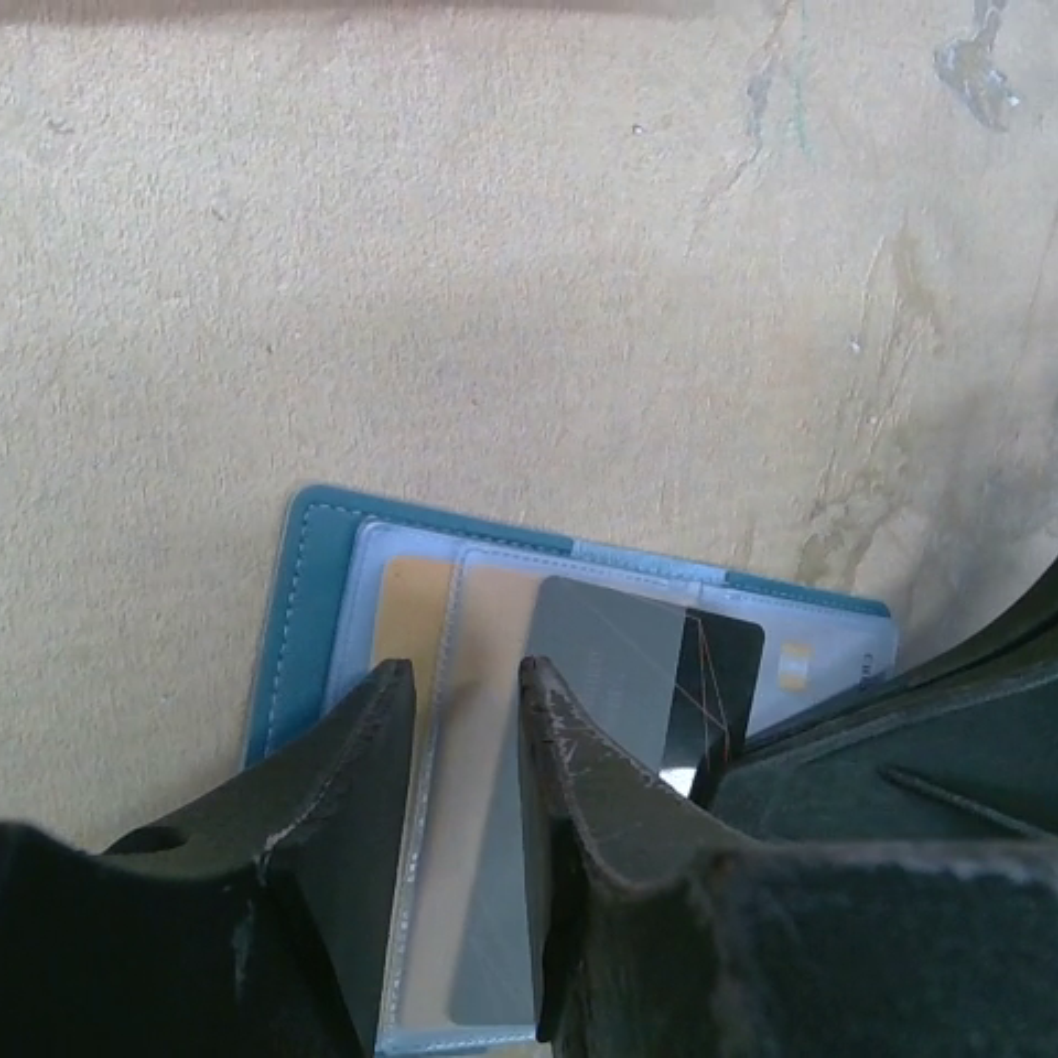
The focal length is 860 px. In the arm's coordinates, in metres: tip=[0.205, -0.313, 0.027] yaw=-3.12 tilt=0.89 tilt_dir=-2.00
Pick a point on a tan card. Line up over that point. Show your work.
Tan card: at (481, 629)
Where the gripper would land: (439, 670)
Error right in the image ~ 0.009 m
Error up in the image ~ 0.007 m
Image right, in the arm's axes = (cos(yaw), sin(yaw)) = (cos(-3.12), sin(-3.12)) = (-1.000, -0.022)
Image up, in the arm's axes = (-sin(yaw), cos(yaw)) = (0.022, -1.000)
Move = error right * image right + error up * image up = 0.009 * (-1.000, -0.022) + 0.007 * (0.022, -1.000) = (-0.009, -0.007) m
New position = tip + move = (0.205, -0.313) + (-0.009, -0.007) = (0.196, -0.320) m
Length of the move = sqrt((-0.009)**2 + (-0.007)**2) = 0.011 m
Already lined up (within 0.02 m)? 0.011 < 0.02, so yes
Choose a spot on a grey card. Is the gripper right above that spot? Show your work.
Grey card: at (602, 662)
Where the gripper would land: (439, 670)
Error right in the image ~ 0.035 m
Error up in the image ~ -0.002 m
Image right, in the arm's axes = (cos(yaw), sin(yaw)) = (cos(-3.12), sin(-3.12)) = (-1.000, -0.022)
Image up, in the arm's axes = (-sin(yaw), cos(yaw)) = (0.022, -1.000)
Move = error right * image right + error up * image up = 0.035 * (-1.000, -0.022) + (-0.002) * (0.022, -1.000) = (-0.035, 0.001) m
New position = tip + move = (0.205, -0.313) + (-0.035, 0.001) = (0.170, -0.312) m
Length of the move = sqrt((-0.035)**2 + 0.001**2) = 0.035 m
Lined up (within 0.02 m)? 0.035 >= 0.02, so no
